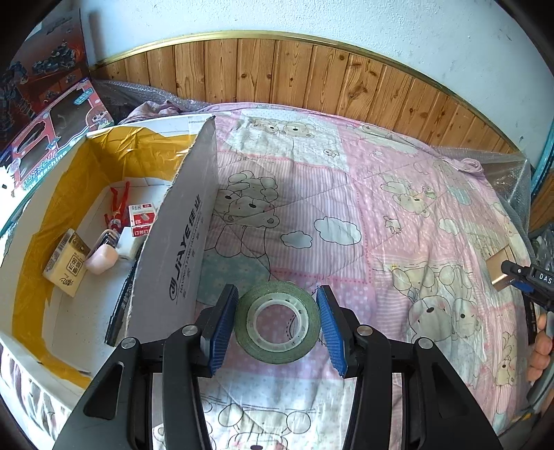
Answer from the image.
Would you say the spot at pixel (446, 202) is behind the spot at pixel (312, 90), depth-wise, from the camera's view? no
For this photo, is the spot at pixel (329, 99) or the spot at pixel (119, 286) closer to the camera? spot at pixel (119, 286)
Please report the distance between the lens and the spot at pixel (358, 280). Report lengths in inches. 9.6
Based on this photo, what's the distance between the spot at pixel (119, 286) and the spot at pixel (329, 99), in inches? 23.8
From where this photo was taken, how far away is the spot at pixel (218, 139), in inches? 15.8
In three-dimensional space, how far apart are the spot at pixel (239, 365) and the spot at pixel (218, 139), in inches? 16.0
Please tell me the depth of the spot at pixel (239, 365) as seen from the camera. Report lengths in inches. 7.0
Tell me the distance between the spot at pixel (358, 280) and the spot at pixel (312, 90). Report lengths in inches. 19.1
